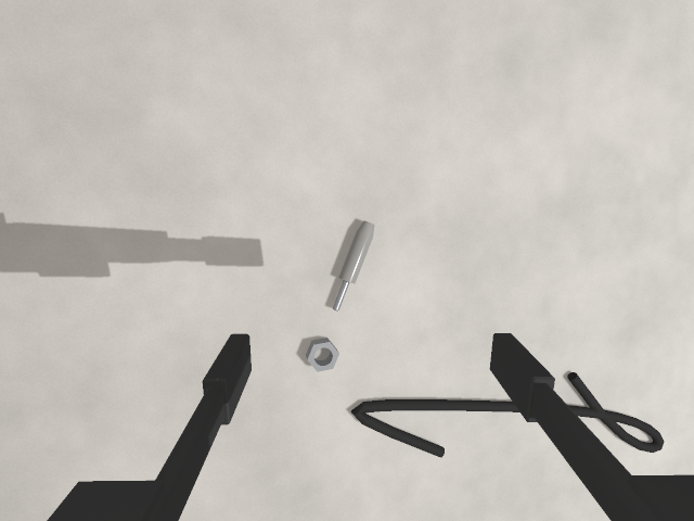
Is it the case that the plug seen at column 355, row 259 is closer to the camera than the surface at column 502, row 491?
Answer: Yes
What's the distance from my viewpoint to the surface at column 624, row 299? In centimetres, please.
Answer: 27.6 cm
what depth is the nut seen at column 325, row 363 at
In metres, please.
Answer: 0.228 m
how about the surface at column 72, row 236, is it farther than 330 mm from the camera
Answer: No
